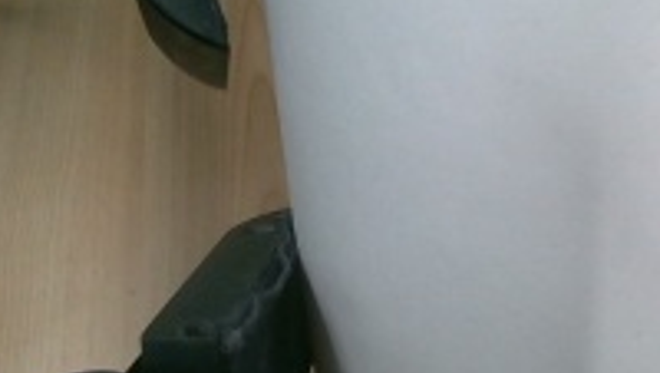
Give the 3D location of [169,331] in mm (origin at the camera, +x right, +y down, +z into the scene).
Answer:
(-15, 14, 73)

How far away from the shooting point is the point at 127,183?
27.7 centimetres

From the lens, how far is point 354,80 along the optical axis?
7.2 cm

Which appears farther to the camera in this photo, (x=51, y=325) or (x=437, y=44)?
(x=51, y=325)

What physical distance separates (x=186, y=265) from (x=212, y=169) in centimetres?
4.0

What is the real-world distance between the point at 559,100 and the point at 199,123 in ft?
0.767

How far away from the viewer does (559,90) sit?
2.52 inches

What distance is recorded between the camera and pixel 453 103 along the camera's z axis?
67 millimetres

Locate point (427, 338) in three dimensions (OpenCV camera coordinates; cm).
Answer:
(1.0, 1.6, 7.3)

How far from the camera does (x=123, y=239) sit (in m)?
0.262

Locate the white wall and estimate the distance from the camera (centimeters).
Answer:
(526, 206), 6.7 centimeters

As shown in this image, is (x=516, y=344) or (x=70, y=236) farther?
(x=70, y=236)

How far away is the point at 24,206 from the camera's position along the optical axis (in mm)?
282

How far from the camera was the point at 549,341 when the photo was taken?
0.069 metres

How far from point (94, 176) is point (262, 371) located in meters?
0.222

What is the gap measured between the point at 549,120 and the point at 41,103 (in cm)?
28.4

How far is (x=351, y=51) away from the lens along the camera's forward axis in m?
0.072

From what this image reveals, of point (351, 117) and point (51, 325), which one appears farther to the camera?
point (51, 325)
